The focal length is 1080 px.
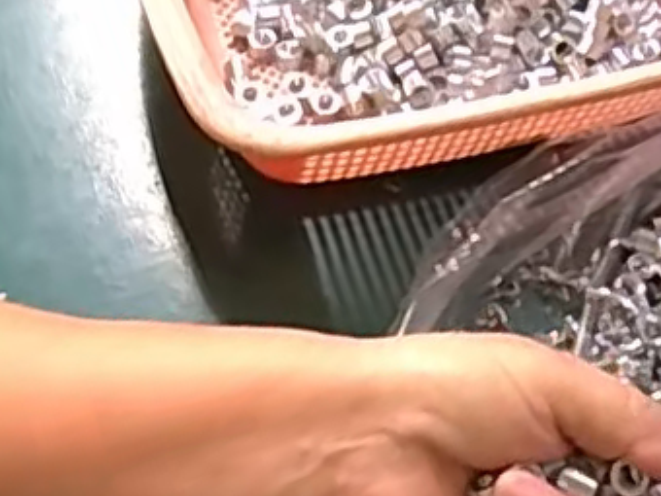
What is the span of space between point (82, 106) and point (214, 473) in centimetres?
19.9

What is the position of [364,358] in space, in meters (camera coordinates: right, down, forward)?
(0.011, 0.034, 0.338)

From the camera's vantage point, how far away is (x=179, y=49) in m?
0.39

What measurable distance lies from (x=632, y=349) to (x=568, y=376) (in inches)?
4.17

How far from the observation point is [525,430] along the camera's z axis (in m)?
0.33

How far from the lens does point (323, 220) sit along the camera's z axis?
453 millimetres

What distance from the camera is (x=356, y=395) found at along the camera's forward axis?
329 millimetres

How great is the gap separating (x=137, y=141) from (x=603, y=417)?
234mm

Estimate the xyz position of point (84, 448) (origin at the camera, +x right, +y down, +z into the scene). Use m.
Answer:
(-0.072, 0.059, 0.333)

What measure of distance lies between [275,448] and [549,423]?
0.08 meters

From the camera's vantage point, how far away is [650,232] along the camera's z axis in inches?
17.59

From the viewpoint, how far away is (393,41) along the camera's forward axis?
1.491 ft

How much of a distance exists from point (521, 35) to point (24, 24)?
0.22 m

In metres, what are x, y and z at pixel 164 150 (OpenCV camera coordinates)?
(-0.069, -0.041, 0.455)

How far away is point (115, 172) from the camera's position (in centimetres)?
45.4

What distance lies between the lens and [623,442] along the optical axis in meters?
0.32

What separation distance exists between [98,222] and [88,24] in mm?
98

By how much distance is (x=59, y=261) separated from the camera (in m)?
0.44
